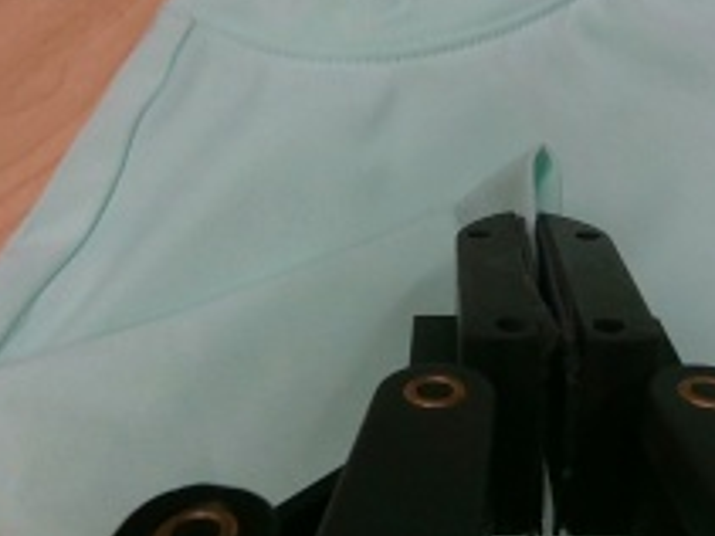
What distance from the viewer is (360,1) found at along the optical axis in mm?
158

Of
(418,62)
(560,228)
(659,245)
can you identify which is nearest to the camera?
(560,228)

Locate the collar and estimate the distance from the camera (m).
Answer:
[428,11], 0.153 m

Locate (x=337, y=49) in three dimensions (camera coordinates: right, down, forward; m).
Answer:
(-0.004, -0.045, 0.154)

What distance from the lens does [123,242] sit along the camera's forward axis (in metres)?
0.14

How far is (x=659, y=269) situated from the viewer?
0.12 meters

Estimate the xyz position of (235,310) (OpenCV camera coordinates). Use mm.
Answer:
(-19, 7, 120)

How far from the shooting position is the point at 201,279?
0.420 feet

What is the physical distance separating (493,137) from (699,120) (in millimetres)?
40

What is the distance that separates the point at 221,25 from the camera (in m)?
0.16

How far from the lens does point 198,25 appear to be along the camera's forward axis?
0.538ft

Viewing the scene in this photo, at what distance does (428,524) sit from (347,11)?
124 mm

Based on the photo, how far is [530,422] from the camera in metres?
0.08

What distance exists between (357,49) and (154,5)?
0.05 meters

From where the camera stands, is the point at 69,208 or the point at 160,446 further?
the point at 69,208

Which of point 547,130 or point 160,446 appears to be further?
point 547,130

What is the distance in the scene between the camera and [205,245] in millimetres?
131

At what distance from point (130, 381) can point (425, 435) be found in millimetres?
65
